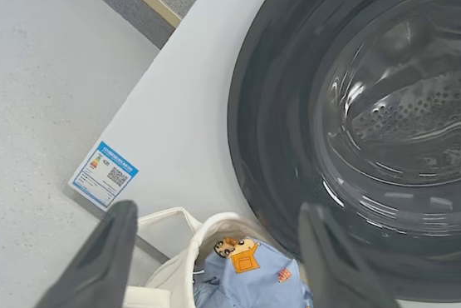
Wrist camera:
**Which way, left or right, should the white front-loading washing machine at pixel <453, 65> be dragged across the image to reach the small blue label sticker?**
Left.

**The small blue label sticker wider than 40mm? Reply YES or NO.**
YES.

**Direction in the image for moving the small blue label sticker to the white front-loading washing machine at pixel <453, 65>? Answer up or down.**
Up.

